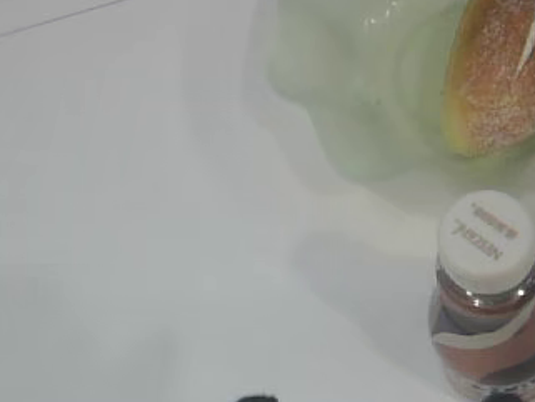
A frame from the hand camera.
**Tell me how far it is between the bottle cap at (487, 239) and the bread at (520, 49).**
177 mm

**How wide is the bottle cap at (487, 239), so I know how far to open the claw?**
32 mm

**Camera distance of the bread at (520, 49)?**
403 mm

